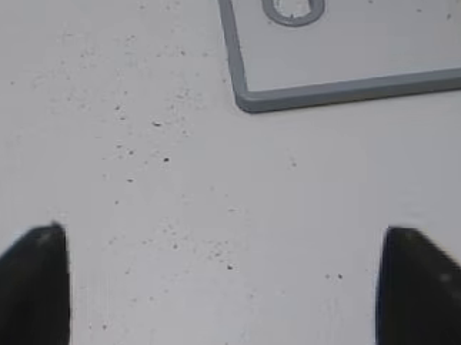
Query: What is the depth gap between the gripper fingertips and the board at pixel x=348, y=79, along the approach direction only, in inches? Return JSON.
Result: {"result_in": 11.5}
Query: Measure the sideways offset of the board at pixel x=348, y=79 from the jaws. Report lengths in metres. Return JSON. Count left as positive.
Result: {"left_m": -0.079}
